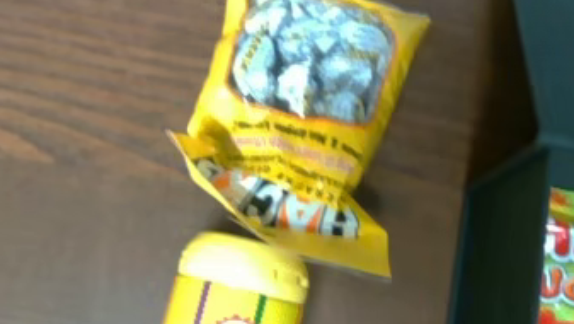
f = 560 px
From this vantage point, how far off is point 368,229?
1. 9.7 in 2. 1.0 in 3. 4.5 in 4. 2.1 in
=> 1
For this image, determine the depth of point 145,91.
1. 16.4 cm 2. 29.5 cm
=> 2
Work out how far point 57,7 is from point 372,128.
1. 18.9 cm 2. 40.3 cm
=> 1
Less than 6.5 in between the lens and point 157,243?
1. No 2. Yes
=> 1
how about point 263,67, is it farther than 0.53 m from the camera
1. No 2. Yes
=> 1
